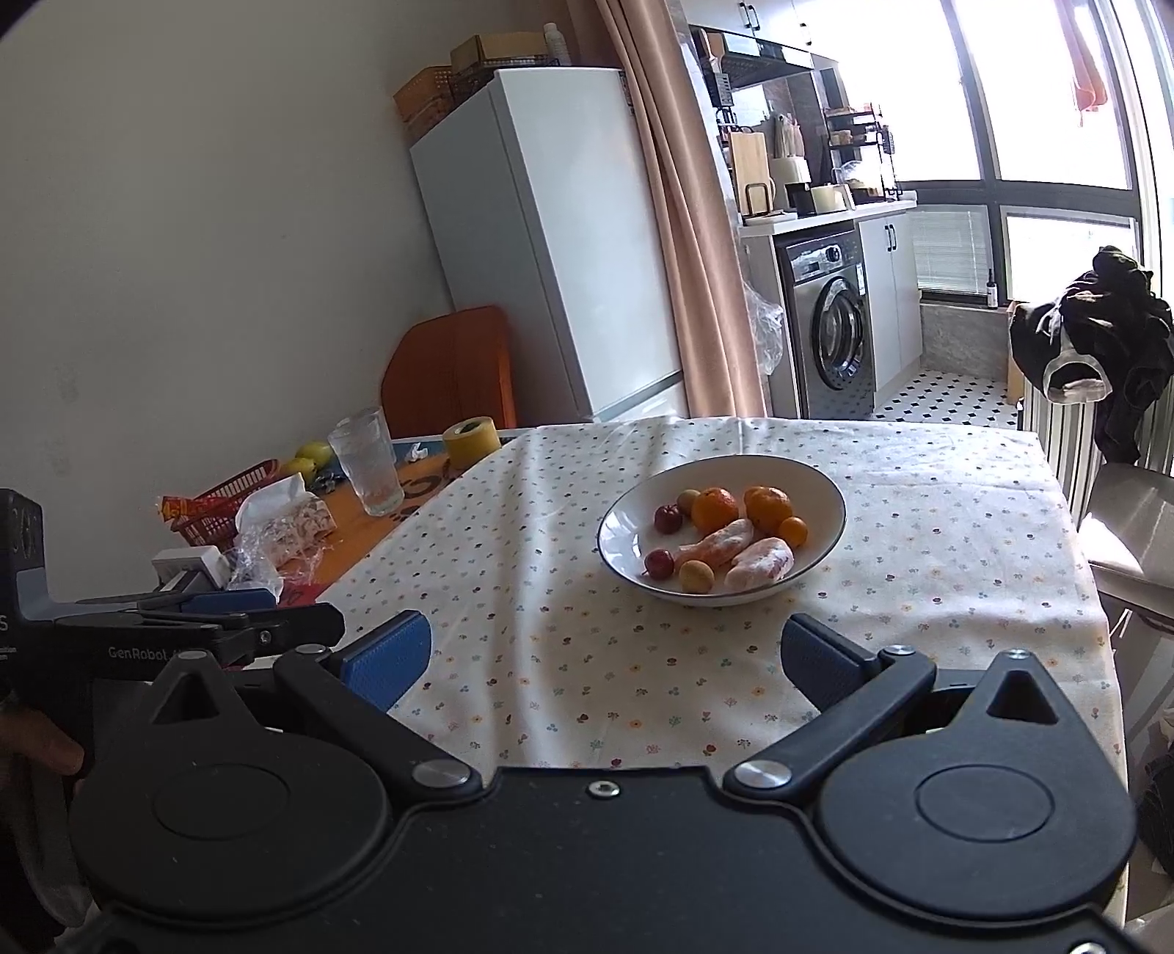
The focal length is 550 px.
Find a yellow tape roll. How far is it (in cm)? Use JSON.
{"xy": [470, 442], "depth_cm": 77.2}
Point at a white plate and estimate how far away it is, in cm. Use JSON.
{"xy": [629, 534], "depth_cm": 48.7}
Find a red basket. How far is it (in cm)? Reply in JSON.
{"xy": [213, 528], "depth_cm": 71.2}
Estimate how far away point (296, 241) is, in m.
1.228
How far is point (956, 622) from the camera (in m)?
0.311
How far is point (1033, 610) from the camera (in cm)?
28.9
